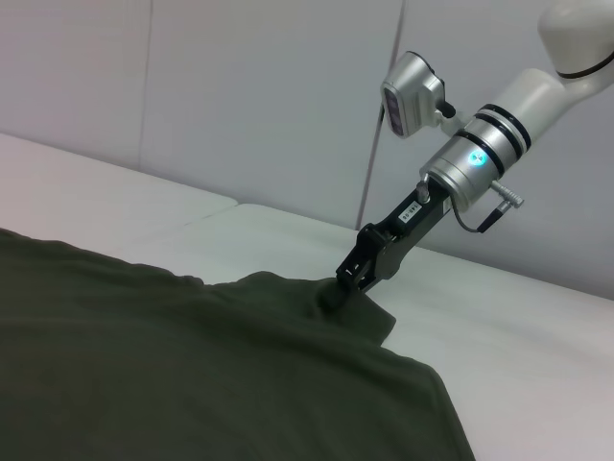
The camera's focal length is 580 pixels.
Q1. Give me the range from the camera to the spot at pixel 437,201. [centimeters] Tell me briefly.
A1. The spot at pixel 437,201 sits about 48.8 cm away.

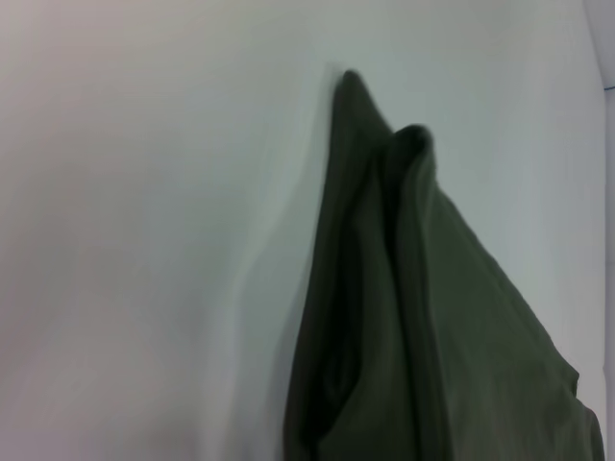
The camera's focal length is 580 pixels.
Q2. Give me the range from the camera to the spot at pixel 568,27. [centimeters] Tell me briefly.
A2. The spot at pixel 568,27 sits about 83.6 cm away.

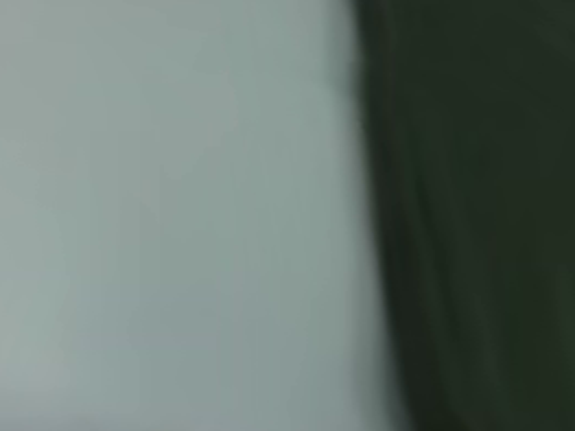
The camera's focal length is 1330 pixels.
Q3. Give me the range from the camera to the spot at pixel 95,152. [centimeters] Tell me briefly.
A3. The spot at pixel 95,152 sits about 29.6 cm away.

